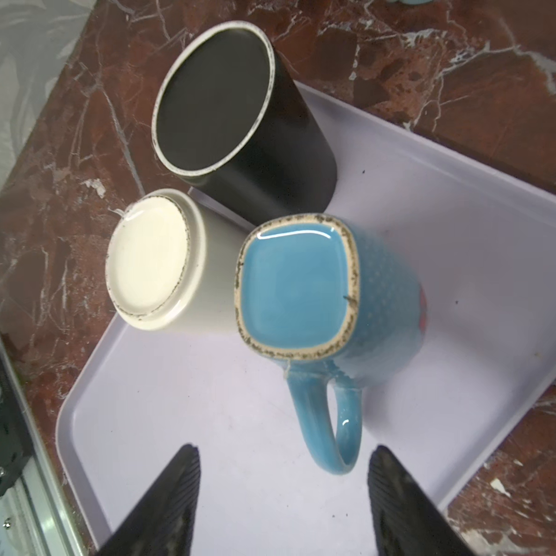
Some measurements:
Which direction, as seen by the camera, would carry the flowered blue mug located at (329,294) away from the black mug located at (236,134) rather than toward it: left or right? Format: JSON
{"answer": "right"}
Does a band rising from the image's bottom edge touch the black mug located at (236,134) before it touches the flowered blue mug located at (329,294)? Format: JSON
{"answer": "no"}
Which way would a fan aimed from the flowered blue mug located at (329,294) at the black mug located at (236,134) push the air, right or left as seen by the camera? Format: JSON
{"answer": "left"}
Sweeping upward from the bottom border of the picture, would the black mug located at (236,134) be reached before the flowered blue mug located at (329,294)? Format: JSON
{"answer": "no"}
